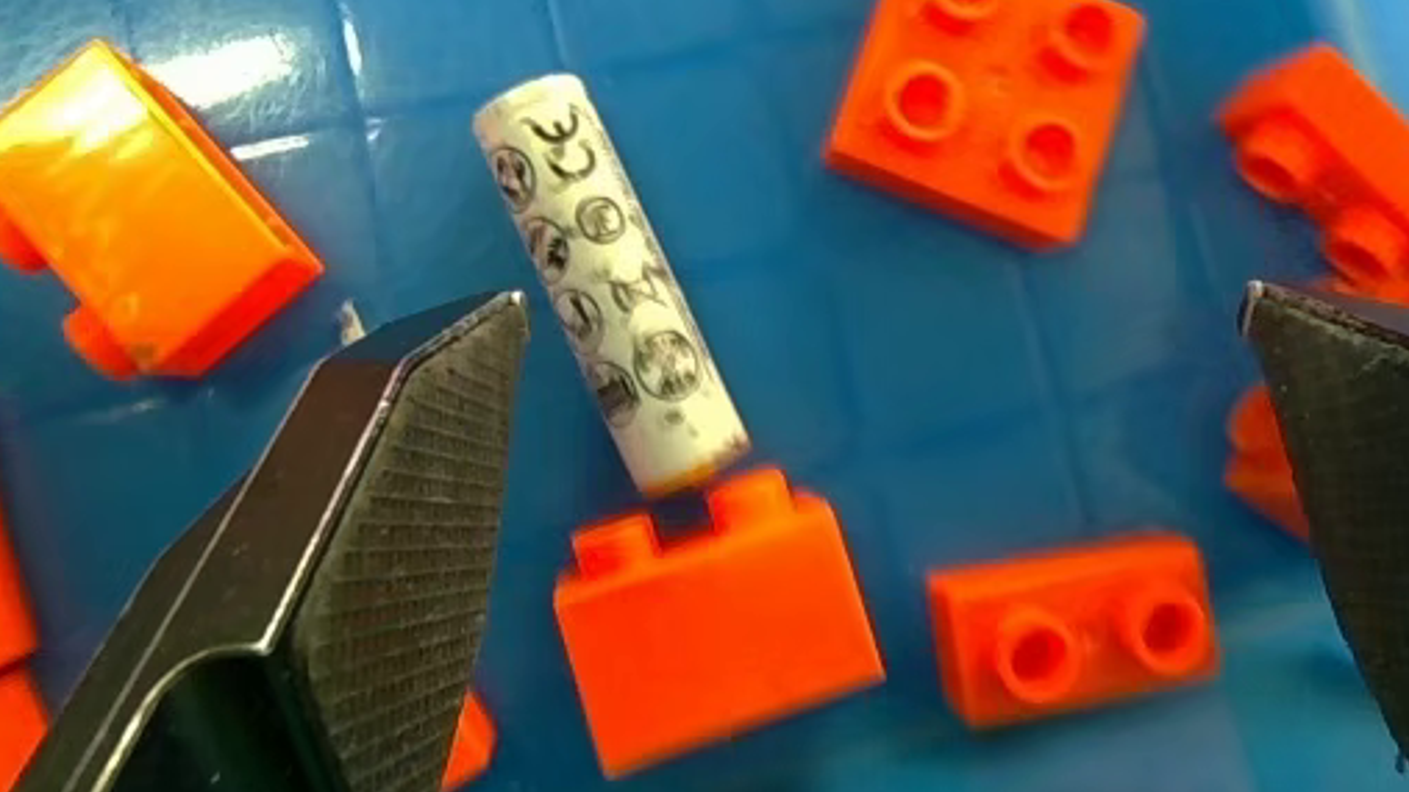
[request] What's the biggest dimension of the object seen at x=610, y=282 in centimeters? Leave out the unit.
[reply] 5.0
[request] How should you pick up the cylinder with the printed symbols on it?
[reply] Grip gently across its narrow sides.
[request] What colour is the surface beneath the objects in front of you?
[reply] The surface is blue.
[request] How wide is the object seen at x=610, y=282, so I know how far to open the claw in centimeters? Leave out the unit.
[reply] 1.4
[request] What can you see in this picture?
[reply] A pale cylinder with dark printed symbols lies among several orange-red toy bricks on a shiny blue surface, with two dark gripper jaws reaching in from the sides.
